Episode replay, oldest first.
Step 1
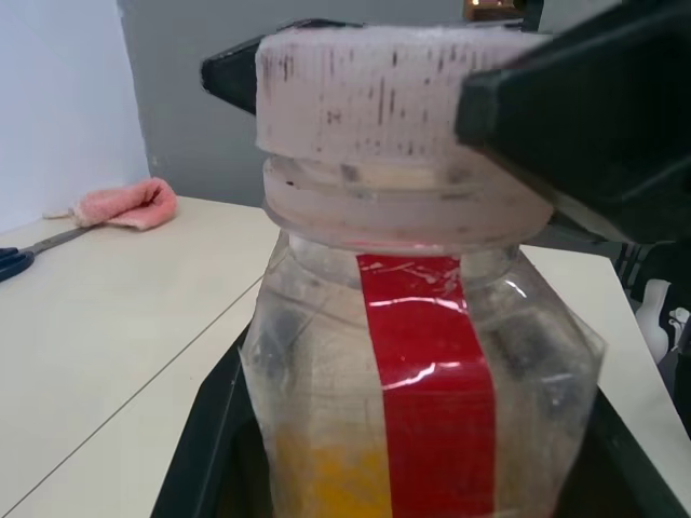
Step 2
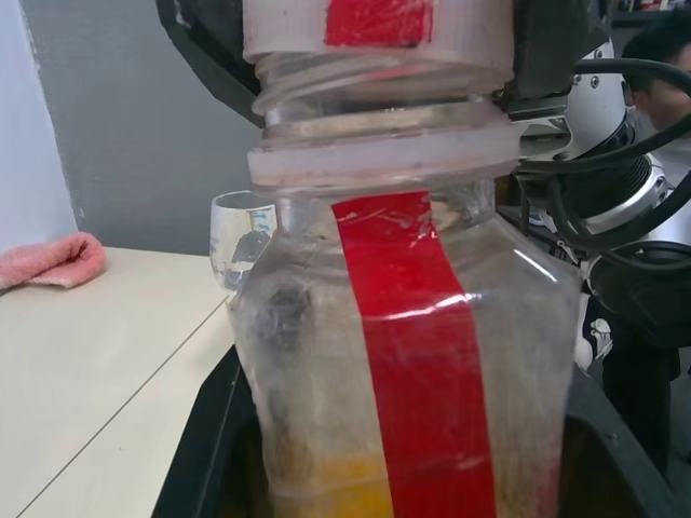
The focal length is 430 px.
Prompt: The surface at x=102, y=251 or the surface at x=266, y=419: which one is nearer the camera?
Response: The surface at x=266, y=419.

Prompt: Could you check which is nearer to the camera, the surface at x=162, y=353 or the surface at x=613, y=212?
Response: The surface at x=613, y=212.

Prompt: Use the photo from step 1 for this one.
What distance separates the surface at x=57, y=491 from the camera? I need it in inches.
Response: 9.6 inches.

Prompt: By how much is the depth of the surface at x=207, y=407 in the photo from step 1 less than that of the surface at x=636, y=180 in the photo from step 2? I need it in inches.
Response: 6.8 inches.

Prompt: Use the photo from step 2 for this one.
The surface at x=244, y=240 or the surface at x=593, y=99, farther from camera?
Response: The surface at x=244, y=240.

